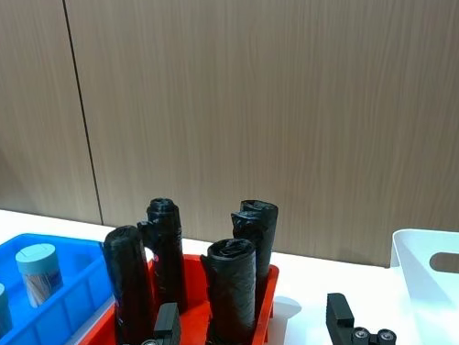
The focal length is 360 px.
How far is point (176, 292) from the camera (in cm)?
48.6
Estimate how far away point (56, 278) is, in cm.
50.7
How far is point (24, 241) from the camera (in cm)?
56.8
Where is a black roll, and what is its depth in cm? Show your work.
Location: (125, 257)
Endpoints: (113, 289), (148, 283)
Apparent size = sqrt((148 - 113)**2 + (289 - 283)**2) = 36 px
True size ~ 3.6 cm
Depth = focal length * true size / apparent size = 360 * 3.6 / 36 = 36.0 cm
